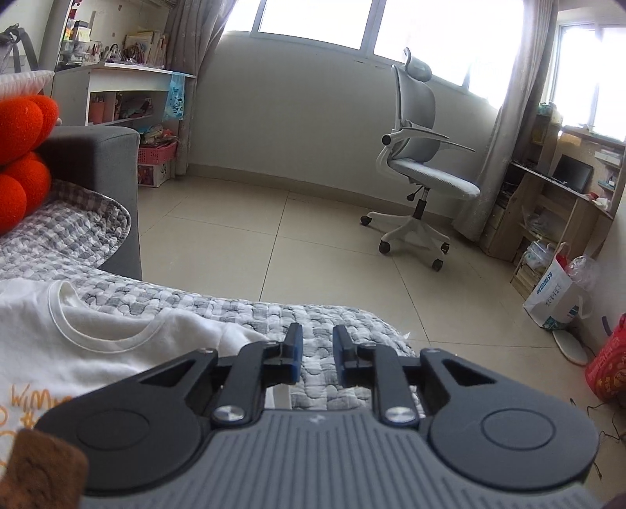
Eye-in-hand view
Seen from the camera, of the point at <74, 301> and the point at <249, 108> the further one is the point at <249, 108>.
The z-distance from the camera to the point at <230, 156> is one hundred ninety-one centimetres.
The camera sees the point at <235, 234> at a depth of one hundred thirty-four centimetres.
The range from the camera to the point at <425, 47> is one hundred fifty-five centimetres.
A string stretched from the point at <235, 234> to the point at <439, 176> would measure one hundred three centimetres.
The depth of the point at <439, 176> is one hundred thirty-one centimetres.
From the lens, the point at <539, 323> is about one hundred nineteen centimetres away.
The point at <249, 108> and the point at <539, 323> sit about two hundred twenty-one centimetres from each other.
